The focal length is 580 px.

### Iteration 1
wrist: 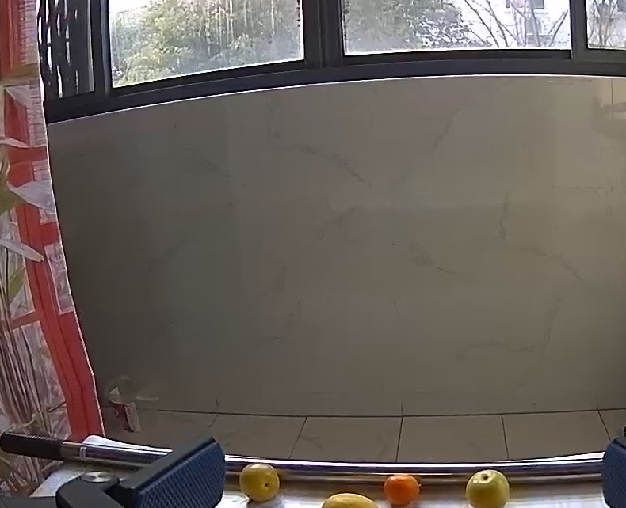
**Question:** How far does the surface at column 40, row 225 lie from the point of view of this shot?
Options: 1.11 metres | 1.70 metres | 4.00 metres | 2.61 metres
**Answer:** 1.11 metres

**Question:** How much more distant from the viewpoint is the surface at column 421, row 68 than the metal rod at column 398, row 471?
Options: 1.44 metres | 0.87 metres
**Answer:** 0.87 metres

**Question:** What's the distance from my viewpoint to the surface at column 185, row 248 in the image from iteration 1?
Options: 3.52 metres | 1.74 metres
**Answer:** 1.74 metres


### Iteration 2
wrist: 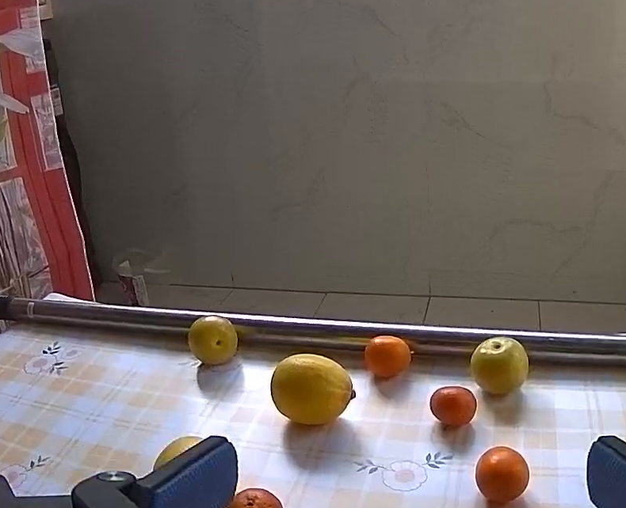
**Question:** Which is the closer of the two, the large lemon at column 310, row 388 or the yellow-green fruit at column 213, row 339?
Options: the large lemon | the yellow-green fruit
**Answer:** the large lemon

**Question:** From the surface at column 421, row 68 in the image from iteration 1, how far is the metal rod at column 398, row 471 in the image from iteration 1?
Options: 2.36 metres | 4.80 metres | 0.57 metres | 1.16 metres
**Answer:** 1.16 metres


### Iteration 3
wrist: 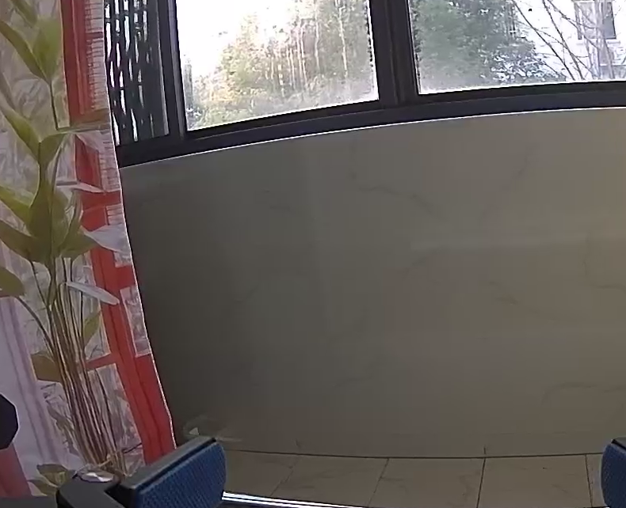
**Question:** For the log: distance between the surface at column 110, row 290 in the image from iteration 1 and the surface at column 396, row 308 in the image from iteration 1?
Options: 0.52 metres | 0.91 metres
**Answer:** 0.91 metres

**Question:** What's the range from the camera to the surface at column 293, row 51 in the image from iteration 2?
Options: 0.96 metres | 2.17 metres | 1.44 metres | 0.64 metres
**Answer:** 1.44 metres

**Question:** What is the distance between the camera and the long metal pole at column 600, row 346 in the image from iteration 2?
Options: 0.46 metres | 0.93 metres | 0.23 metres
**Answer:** 0.46 metres

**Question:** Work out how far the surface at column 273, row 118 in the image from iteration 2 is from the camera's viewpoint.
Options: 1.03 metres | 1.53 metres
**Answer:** 1.53 metres

